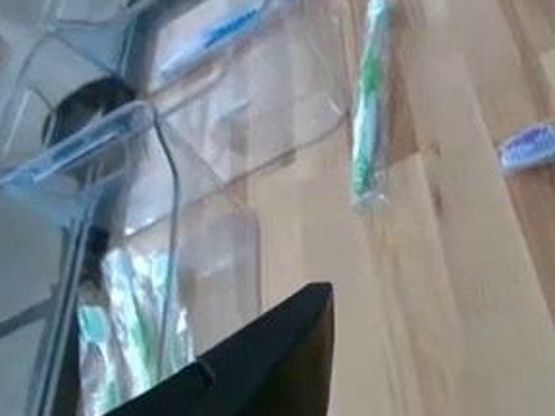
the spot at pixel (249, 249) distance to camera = 42.8 cm
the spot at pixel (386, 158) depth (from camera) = 39.3 cm
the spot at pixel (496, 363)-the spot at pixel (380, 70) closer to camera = The spot at pixel (496, 363)
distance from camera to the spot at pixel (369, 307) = 33.9 cm
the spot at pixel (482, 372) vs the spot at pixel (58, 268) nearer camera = The spot at pixel (482, 372)
